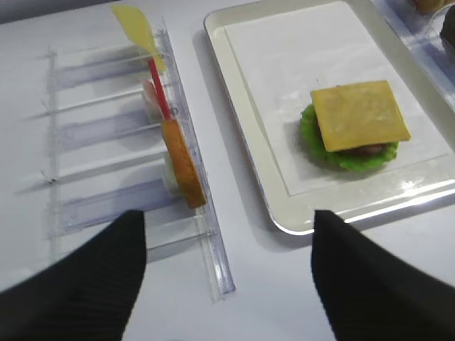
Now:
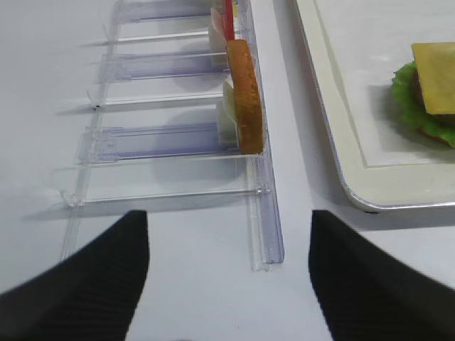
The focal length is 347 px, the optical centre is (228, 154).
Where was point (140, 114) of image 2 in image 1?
[94, 181]
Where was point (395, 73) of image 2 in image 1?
[302, 113]
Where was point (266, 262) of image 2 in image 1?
[223, 292]
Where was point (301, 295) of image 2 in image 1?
[253, 315]
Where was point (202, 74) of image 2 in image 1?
[143, 132]
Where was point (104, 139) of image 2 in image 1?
[66, 211]
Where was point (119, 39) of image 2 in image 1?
[58, 107]
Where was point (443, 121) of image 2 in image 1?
[340, 151]
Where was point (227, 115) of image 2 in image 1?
[170, 180]
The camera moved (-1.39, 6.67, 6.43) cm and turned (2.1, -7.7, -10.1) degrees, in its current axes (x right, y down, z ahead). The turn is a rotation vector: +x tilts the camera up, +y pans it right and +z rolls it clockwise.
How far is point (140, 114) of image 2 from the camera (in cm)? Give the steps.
Match in image 1: (94, 181)
Lens distortion: small
With the camera's turn undone = (94, 181) rotated by (-2.1, 7.7, 10.1) degrees = (141, 173)
Shift in y = 173 - 114 = 59 px
Pixels from centre = 173 - 154 = 19 px
Depth = (focal length · move down - pixels from centre · move ahead) / shift = (347 · 6.67 - 19 · 6.43) / 59 = (2314.49 - 122.17) / 59 = 2192.32 / 59 = 37.2 cm
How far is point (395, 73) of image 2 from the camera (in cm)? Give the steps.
Match in image 1: (302, 113)
Lens distortion: small
With the camera's turn undone = (302, 113) rotated by (-2.1, 7.7, 10.1) degrees = (357, 143)
Shift in y = 143 - 73 = 70 px
Pixels from centre = 143 - 154 = -11 px
Depth = (focal length · move down - pixels from centre · move ahead) / shift = (347 · 6.67 - (-11) · 6.43) / 70 = (2314.49 - (-70.73)) / 70 = 2385.22 / 70 = 34.1 cm
